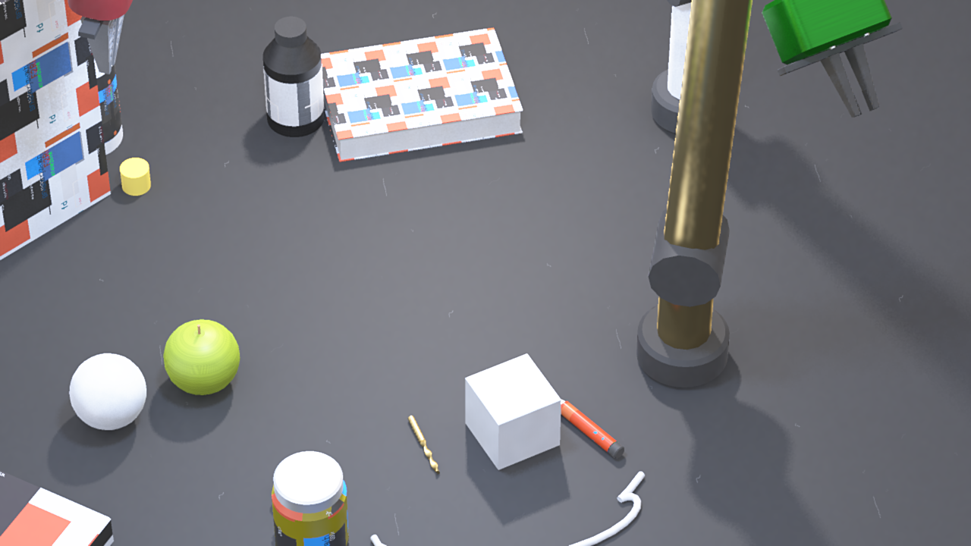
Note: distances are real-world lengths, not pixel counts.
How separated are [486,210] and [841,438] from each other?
1.381ft

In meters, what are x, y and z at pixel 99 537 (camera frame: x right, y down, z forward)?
(-0.324, 0.222, 2.550)

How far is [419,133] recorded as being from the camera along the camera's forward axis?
9.516 ft

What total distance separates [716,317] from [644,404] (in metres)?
0.104

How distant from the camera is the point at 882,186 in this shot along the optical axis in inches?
113.38

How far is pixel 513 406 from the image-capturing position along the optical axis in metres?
2.604

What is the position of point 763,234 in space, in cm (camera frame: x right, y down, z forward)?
(26.0, -3.6, 283.5)

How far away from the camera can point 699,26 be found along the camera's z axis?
95.27 inches

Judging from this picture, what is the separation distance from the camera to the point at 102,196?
2.863m

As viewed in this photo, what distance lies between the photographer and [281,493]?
2421mm

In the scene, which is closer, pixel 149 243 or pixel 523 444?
pixel 523 444

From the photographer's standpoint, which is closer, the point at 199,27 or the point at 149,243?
the point at 149,243

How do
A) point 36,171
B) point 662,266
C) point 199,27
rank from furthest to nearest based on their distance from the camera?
point 199,27
point 36,171
point 662,266

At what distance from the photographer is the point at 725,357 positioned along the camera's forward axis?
8.870 feet

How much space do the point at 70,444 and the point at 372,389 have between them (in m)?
0.270

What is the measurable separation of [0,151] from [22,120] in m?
0.034

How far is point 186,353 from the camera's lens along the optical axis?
8.702 feet
